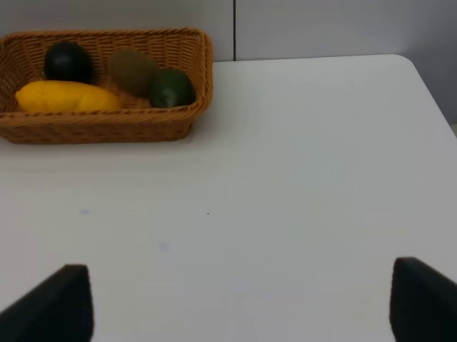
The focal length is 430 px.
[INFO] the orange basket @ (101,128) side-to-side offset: 5.7 inches to the left
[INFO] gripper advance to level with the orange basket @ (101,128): 14.5 inches
